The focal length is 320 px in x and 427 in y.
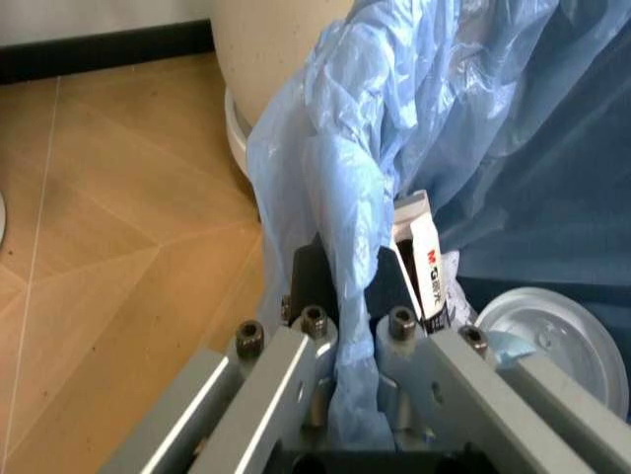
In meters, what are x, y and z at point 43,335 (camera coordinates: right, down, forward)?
(-0.395, 0.108, 0.461)

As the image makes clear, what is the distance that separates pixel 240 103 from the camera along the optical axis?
469 millimetres

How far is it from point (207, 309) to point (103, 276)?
0.590 feet

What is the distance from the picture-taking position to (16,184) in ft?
1.913

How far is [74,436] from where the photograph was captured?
0.404 metres

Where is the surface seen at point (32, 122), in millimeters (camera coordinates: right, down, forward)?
(-588, -178, 659)

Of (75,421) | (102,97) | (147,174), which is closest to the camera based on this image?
(75,421)

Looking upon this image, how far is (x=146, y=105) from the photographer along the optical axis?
2.328 feet

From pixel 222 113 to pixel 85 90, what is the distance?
12.52 inches

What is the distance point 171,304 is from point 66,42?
565mm

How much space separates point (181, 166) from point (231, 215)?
14.3 cm

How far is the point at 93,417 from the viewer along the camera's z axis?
1.368 feet

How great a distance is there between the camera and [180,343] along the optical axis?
47.1 centimetres

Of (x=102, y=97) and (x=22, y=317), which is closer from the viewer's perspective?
(x=22, y=317)

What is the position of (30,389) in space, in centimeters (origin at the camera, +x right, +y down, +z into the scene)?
(-38.4, 15.5, 42.7)

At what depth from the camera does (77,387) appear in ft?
1.416

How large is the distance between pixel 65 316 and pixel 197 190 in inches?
10.08

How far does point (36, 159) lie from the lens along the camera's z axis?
0.615 metres

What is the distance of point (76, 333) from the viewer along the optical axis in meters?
0.465

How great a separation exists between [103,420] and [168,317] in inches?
4.97

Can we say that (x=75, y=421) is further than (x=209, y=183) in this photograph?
No

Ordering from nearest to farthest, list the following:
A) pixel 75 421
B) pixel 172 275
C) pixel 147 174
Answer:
1. pixel 75 421
2. pixel 172 275
3. pixel 147 174
